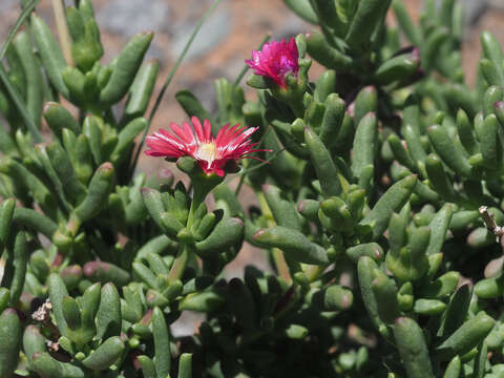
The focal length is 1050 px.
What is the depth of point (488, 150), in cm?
30.2
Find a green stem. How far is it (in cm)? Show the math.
Location: (195, 204)
Edges: (172, 281), (205, 177)
Size in pixels = √((205 - 172)² + (281 - 177)²) = 109 px
Real size ≈ 3.0 cm
Depth = focal length × real size / size in pixels = 1050 × 3.0 / 109 = 28.9 cm
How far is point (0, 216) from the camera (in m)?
0.297
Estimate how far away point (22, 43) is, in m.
0.354
